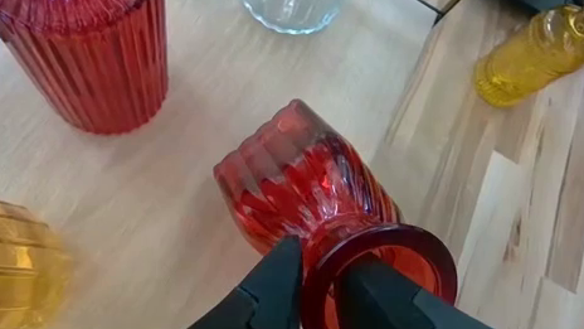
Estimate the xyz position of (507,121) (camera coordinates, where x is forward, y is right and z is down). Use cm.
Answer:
(45.4, 23.7, -4.7)

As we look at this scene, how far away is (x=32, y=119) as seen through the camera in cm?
19.1

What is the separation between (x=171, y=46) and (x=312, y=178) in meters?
0.139

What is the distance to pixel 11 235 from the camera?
135mm

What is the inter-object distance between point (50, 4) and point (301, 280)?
105mm

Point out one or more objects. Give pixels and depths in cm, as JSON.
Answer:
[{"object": "shelf", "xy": [131, 193], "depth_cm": 19.4}, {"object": "ribbed red vase", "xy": [301, 187], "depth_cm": 12.2}]

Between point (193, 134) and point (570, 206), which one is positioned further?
point (570, 206)

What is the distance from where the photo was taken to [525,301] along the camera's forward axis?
0.395 metres

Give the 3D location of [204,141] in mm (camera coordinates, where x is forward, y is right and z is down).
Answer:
(210, -45, -11)

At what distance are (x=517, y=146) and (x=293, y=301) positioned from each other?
0.451 metres

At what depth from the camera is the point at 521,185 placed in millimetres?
434

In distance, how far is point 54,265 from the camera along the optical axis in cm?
16.3

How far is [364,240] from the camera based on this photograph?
0.307 ft

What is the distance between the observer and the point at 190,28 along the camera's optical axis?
8.91 inches

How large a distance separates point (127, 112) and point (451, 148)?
34.0 centimetres

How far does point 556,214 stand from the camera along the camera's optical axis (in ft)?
1.424

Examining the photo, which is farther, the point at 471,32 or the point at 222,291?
the point at 471,32

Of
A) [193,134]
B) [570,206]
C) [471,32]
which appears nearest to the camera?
[193,134]
